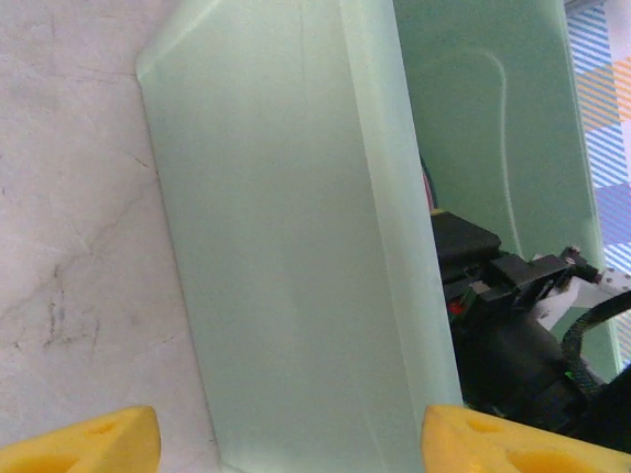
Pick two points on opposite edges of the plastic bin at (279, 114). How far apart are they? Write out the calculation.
Physical span ~ 30.1 cm
Opposite edges: (182, 283), (593, 220)
Span in the image = sqrt((593 - 182)**2 + (283 - 220)**2) = 416 px
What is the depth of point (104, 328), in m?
0.251
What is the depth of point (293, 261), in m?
0.193
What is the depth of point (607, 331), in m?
0.331
